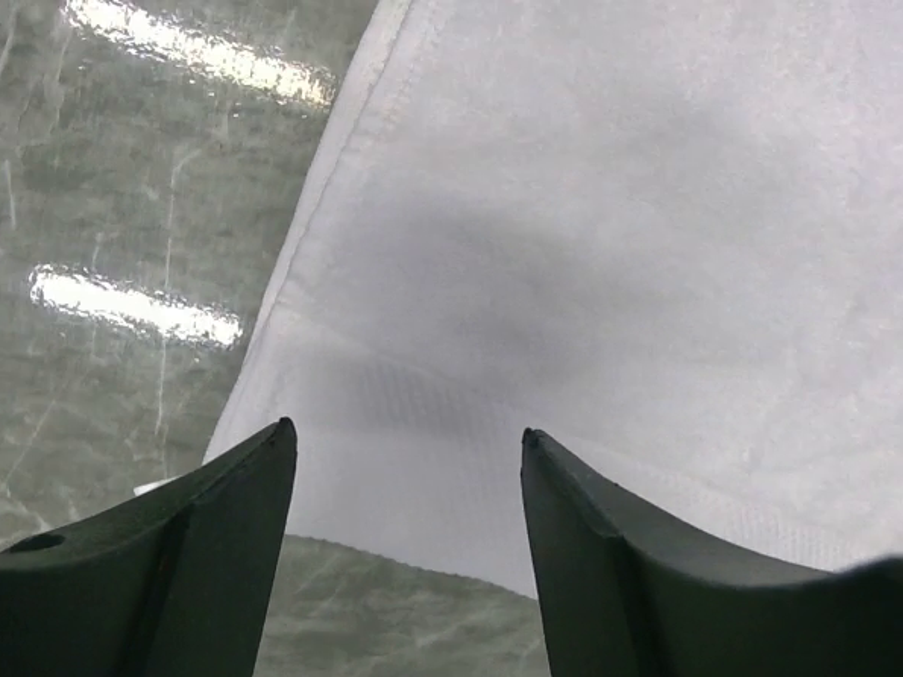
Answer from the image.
Are my fingertips within 0.06 metres of the white towel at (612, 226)?
A: No
B: Yes
A: No
